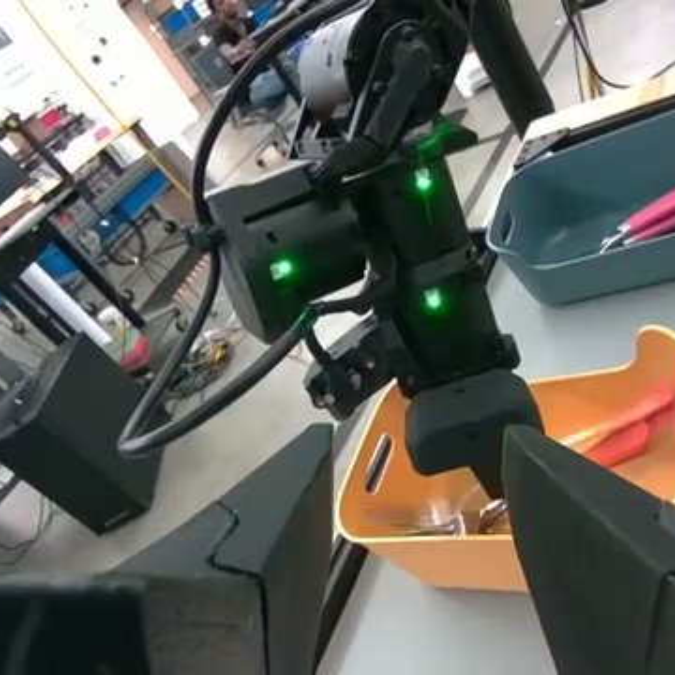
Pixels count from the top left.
Measured only along the gripper's pointing direction, how far away from the fingertips is the orange bin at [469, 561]?
A) 6.6 in
B) 11.1 in
A
How far should you strafe to line up with the orange bin?
A) 1.8 in to the right
B) 1.8 in to the left
A
